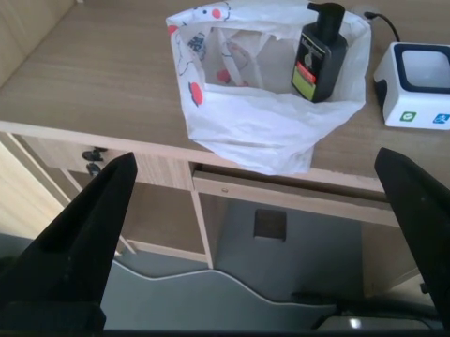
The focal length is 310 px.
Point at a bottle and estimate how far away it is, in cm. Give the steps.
Pixel: (322, 43)
Edge pixels: (299, 47), (344, 57)
Span in pixels = √((344 - 299)² + (57 - 47)²) = 46 px
Real span ≈ 6.3 cm
Depth = focal length · real span / span in pixels = 310 · 6.3 / 46 = 42.5 cm
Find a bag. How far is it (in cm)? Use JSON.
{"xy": [254, 122], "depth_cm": 35.3}
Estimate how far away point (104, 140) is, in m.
0.45
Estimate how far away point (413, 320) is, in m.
0.98
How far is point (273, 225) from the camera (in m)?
1.12
